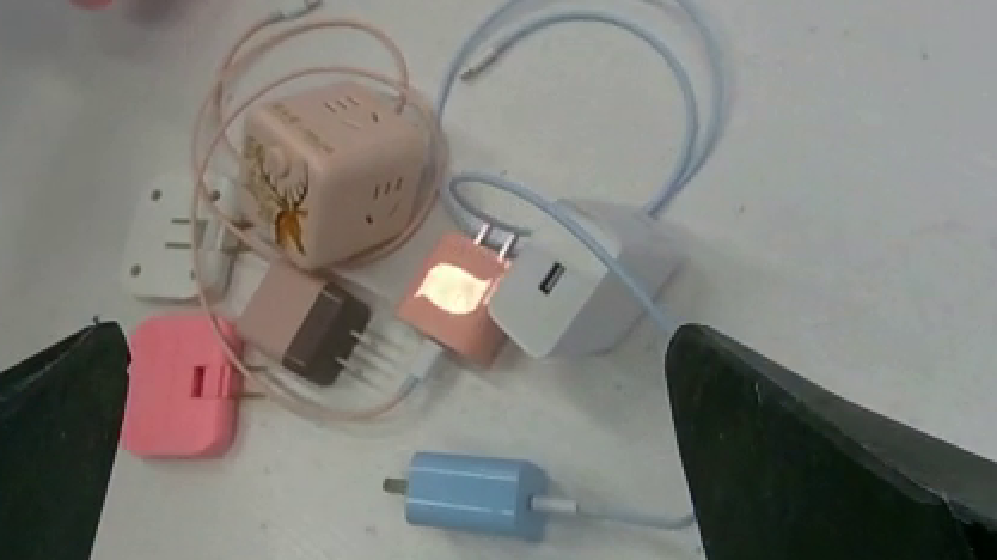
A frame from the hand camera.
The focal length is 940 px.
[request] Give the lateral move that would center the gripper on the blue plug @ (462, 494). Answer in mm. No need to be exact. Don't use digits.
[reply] right twenty-two millimetres
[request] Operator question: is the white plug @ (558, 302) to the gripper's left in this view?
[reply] no
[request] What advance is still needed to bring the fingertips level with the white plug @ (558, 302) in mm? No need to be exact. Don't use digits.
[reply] one hundred ten millimetres
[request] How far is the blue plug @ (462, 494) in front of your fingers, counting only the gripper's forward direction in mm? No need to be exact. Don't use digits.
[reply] sixty millimetres
